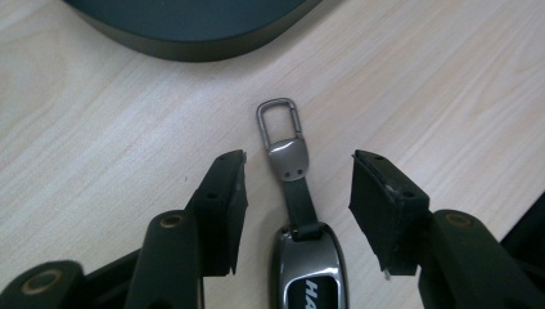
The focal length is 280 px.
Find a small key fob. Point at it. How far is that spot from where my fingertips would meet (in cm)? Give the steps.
Where the fingertips would meet: pixel (297, 170), depth ≈ 11.2 cm
Small key fob: pixel (309, 286), depth ≈ 13.5 cm
Forward = object depth - fingertip depth = 13.5 - 11.2 = 2.3 cm
Right of the fingertips ≈ 0.8 cm
Down from the fingertips ≈ 5.8 cm
Straight-line distance = √(forward² + right² + down²) = √(2.3² + 0.8² + 5.8²) = 6.3 cm
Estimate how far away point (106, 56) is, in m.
0.13
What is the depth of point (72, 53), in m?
0.13
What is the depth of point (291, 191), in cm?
13.9
